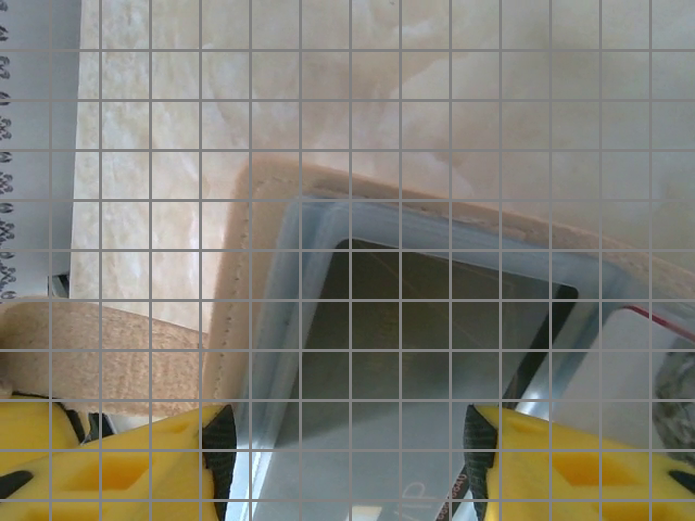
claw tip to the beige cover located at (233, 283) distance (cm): 4.0
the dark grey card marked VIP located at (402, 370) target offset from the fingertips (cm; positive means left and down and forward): -1.2, -0.9, +0.7
